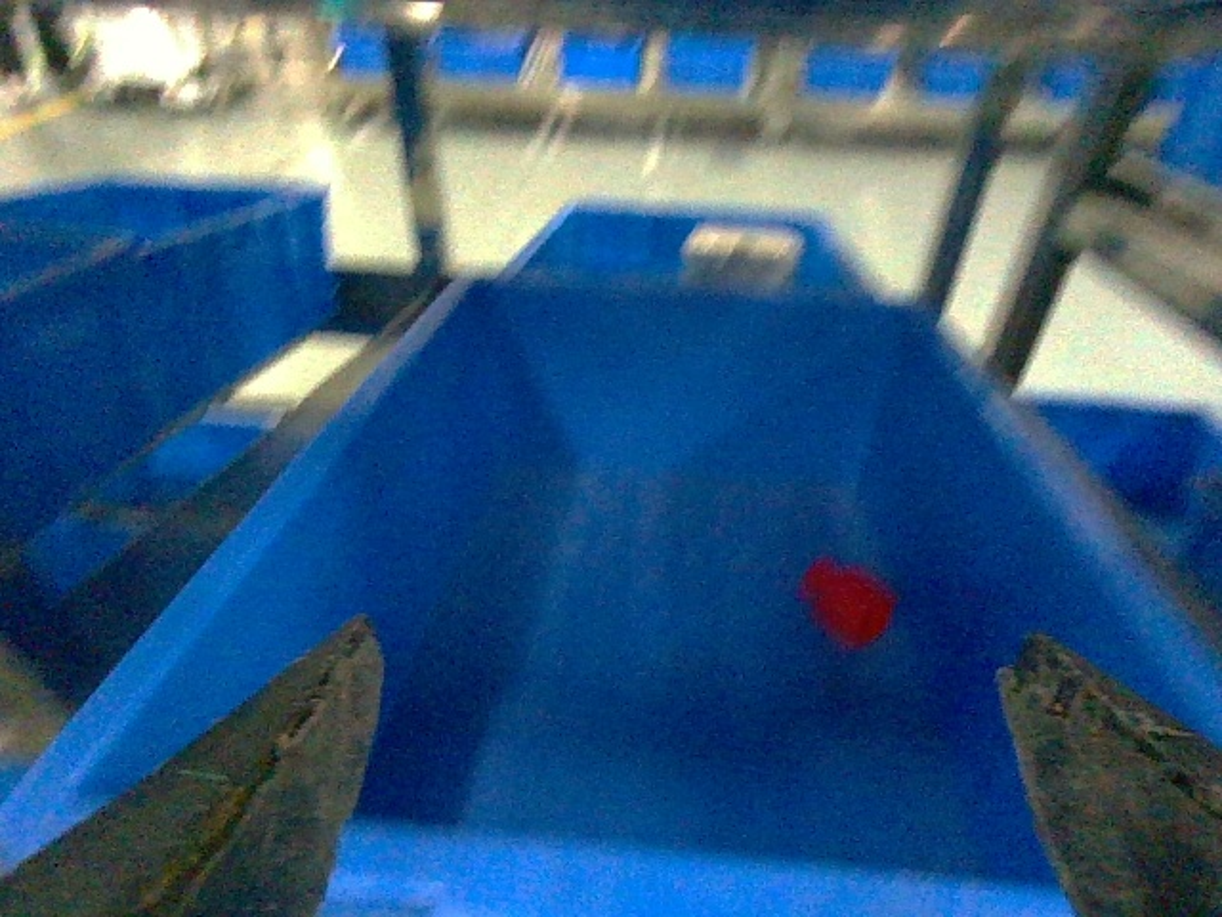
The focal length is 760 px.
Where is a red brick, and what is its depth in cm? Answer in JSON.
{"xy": [848, 602], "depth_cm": 49.2}
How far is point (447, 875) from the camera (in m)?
0.183
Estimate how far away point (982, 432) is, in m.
0.428
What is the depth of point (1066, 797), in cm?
8.7
